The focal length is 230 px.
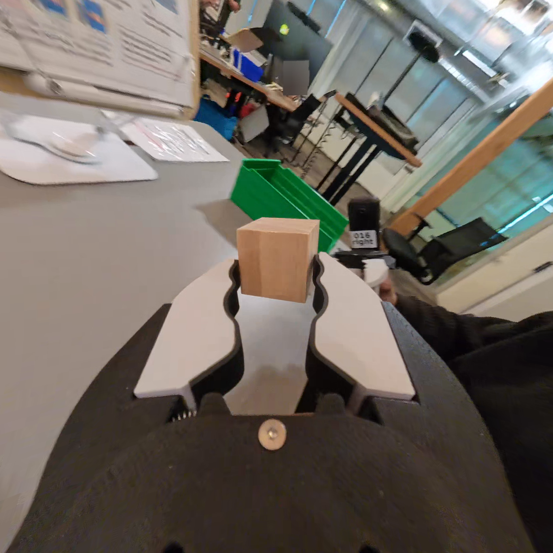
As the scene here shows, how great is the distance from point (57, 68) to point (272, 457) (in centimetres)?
40.2

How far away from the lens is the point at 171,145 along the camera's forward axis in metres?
0.607

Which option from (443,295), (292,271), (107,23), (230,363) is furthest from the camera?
(443,295)

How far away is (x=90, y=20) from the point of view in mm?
261

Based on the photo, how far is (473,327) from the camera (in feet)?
1.440

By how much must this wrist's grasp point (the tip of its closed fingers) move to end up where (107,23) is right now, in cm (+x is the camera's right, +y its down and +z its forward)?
(-19.9, -28.9, 13.1)

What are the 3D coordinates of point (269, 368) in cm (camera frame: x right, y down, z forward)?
(-1.0, 13.1, 33.1)

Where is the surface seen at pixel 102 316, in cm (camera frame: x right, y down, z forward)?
(-19.3, 4.4, 25.7)

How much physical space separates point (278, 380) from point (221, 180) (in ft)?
1.758

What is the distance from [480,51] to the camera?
11.492 ft

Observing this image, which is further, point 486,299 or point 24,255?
point 486,299

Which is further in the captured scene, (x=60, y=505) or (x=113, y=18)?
(x=113, y=18)

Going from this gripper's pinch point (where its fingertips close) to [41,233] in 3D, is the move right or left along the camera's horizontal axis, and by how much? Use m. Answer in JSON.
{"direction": "left", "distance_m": 0.283}

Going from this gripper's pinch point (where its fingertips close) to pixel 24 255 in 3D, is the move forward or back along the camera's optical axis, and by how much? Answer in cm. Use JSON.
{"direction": "forward", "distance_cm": 11.0}

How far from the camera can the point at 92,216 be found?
0.336 meters

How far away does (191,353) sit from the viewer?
0.072m

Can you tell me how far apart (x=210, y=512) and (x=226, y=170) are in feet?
2.507

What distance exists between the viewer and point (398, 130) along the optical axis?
154.6cm

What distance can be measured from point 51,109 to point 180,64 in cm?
27.6

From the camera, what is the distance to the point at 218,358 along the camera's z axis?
7.1 centimetres

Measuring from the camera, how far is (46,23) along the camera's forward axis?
23.1 centimetres

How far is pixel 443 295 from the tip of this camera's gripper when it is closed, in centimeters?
423.4

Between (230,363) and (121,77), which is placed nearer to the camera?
(230,363)

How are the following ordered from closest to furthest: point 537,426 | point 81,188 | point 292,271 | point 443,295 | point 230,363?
point 230,363 < point 292,271 < point 537,426 < point 81,188 < point 443,295

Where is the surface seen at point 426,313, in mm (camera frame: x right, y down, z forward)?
(290, 71, 448)

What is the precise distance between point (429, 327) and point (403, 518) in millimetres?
483

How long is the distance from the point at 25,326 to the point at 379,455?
0.307m
